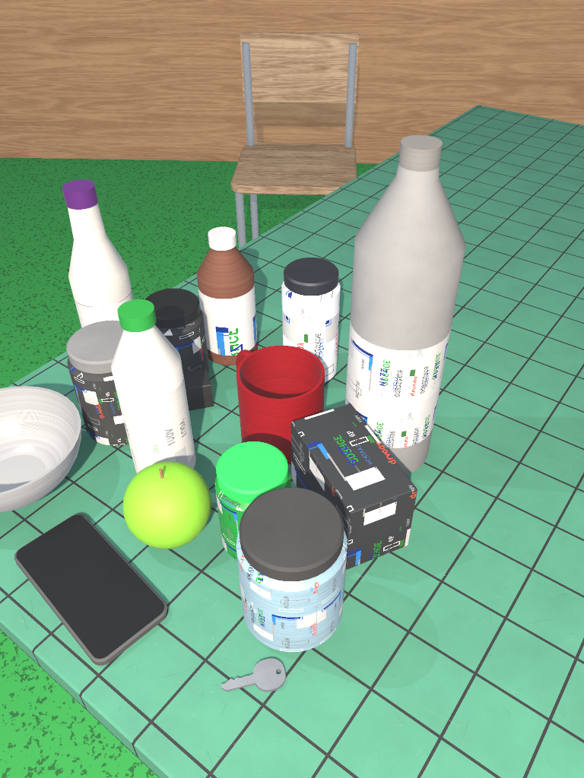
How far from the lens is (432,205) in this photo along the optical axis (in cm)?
48.1

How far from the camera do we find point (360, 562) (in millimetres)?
560

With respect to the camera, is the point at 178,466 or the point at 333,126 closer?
the point at 178,466

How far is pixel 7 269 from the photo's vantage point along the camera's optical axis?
2.736 m

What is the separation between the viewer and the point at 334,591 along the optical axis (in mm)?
468

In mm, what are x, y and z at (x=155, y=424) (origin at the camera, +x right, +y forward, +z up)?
(-122, 582, -32)

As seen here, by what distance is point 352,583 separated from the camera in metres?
0.549

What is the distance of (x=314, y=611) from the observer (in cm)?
46.6

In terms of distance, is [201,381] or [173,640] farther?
[201,381]

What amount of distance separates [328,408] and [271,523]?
271 mm

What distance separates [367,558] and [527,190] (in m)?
0.850

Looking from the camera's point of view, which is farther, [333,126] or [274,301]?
[333,126]

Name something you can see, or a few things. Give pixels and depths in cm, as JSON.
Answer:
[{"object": "bottle", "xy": [151, 390], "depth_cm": 55.7}, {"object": "key", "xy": [260, 677], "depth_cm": 48.5}]

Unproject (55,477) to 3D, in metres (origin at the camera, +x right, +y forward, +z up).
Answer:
(-0.211, 0.583, -0.079)

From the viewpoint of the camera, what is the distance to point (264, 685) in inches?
18.90

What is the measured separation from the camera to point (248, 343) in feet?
2.519

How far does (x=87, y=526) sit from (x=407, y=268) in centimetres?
35.9

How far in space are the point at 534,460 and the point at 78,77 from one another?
349.7 cm
